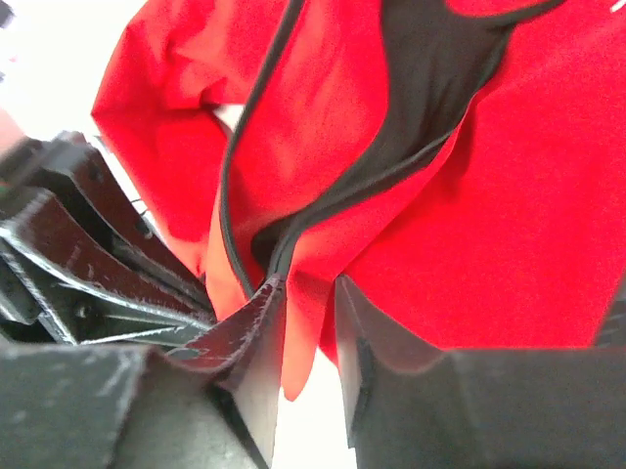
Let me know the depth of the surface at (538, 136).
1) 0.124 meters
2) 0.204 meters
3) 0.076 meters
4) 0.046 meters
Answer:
2
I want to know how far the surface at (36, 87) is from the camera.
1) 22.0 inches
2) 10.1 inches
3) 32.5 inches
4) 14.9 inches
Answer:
1
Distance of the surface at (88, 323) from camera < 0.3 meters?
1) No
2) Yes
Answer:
2
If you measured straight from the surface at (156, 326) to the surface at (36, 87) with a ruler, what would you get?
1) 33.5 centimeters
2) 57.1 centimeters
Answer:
2
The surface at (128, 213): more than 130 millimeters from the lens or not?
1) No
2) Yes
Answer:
2
